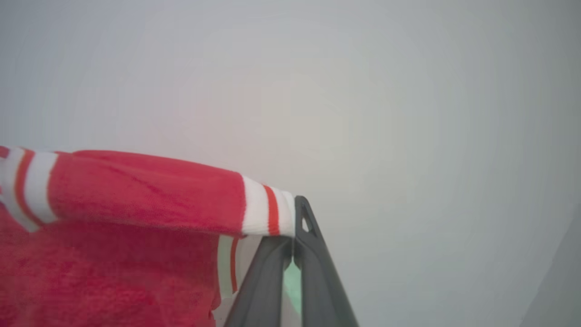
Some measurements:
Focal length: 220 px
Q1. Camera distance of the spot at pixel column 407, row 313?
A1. About 288 mm.

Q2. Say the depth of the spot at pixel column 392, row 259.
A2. About 274 mm.

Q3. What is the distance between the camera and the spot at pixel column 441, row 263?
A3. About 271 mm.

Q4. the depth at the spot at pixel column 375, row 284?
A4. About 281 mm.

